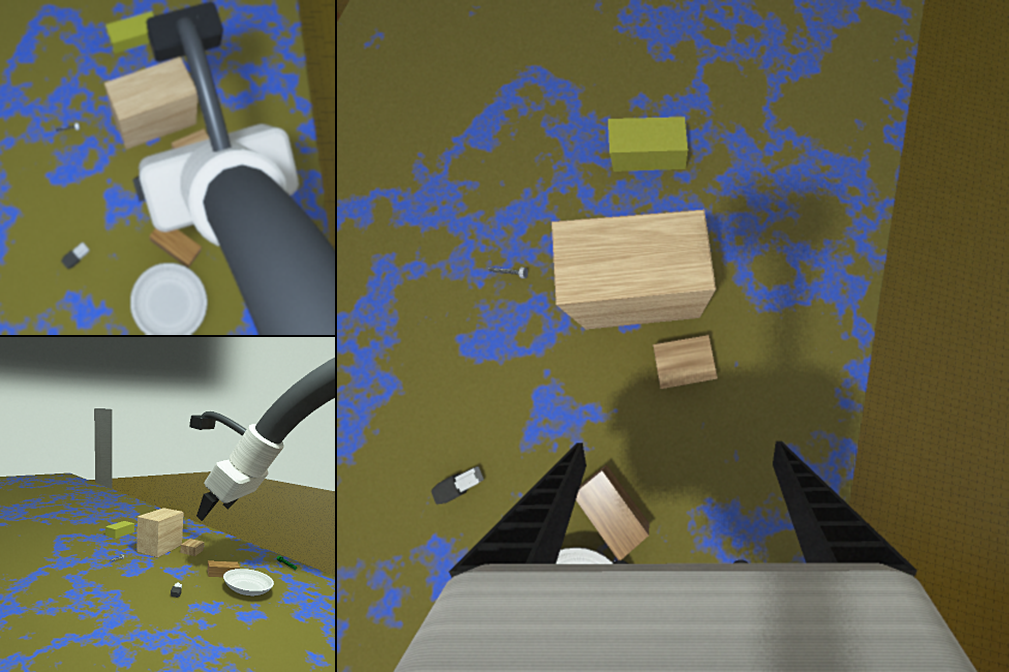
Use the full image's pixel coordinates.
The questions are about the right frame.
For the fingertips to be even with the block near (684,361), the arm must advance 10.0 cm.
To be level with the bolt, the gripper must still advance 14.4 cm.
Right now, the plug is 19.1 cm from the gripper tips.
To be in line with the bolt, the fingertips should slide 13.6 cm left.
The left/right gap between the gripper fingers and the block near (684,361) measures 0.5 cm right.
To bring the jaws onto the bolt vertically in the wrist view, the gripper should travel 6.3 cm up.
